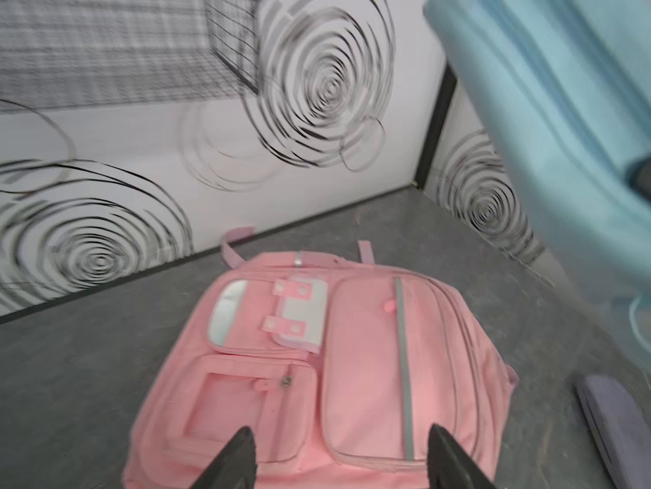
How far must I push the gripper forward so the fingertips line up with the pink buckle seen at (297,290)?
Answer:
30.9 cm
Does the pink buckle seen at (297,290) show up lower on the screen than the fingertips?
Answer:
no
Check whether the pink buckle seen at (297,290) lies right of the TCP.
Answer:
no
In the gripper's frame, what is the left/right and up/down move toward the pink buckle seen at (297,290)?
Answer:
6.1 cm to the left / 12.9 cm down
